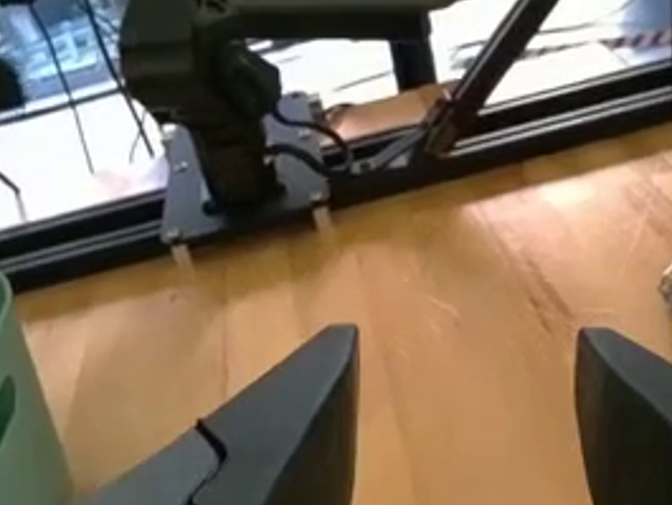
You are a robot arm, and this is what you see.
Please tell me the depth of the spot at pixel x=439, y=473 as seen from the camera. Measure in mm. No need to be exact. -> 407 mm
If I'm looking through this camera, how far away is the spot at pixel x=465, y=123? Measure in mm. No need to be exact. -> 615 mm
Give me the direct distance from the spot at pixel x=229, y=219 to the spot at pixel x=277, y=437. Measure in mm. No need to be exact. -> 549 mm
